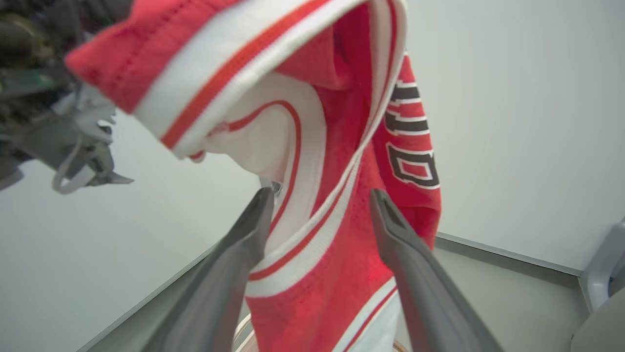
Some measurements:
Input: Work out which of the point at [113, 207] and the point at [170, 241] is closer to the camera.
(1) the point at [170, 241]
(2) the point at [113, 207]
Output: 2
Input: Work out which of the point at [528, 71] and the point at [473, 188] is closer to the camera.
(1) the point at [528, 71]
(2) the point at [473, 188]
Output: 1
Input: How far does the point at [551, 201] lie from the point of view of this shot?
(1) 1019mm
(2) 1985mm
(3) 523mm
(4) 269mm
Output: 3
Input: Camera-to-point at [419, 59] range?
(1) 544mm
(2) 312mm
Output: 1
